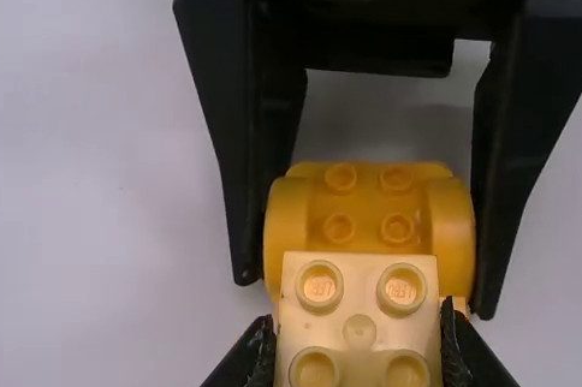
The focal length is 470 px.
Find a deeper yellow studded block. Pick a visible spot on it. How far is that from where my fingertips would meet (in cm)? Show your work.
Where the fingertips would meet: at (343, 343), depth: about 9.5 cm
Deeper yellow studded block: at (345, 207), depth: about 11.6 cm
Forward = object depth - fingertip depth = 11.6 - 9.5 = 2.1 cm
Right of the fingertips: about 0.1 cm
Down from the fingertips: about -2.6 cm
Straight-line distance = sqrt(forward^2 + right^2 + down^2) = sqrt(2.1^2 + 0.1^2 + (-2.6)^2) = 3.3 cm
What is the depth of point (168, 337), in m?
0.140
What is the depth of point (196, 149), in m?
0.173
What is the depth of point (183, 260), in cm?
15.2
